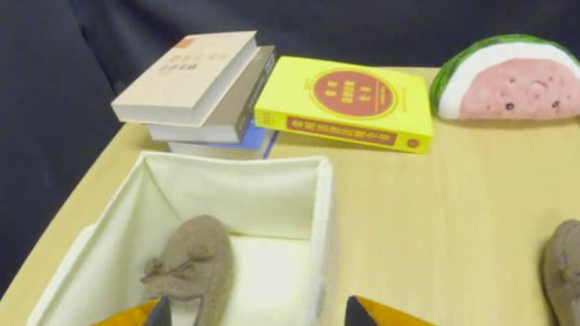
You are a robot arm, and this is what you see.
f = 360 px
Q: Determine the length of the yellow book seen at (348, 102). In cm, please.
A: 26.5 centimeters
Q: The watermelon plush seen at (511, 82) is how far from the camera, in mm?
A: 456 millimeters
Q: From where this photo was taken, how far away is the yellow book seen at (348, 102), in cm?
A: 53.7 centimeters
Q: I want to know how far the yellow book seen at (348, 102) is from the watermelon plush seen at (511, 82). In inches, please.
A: 10.7 inches
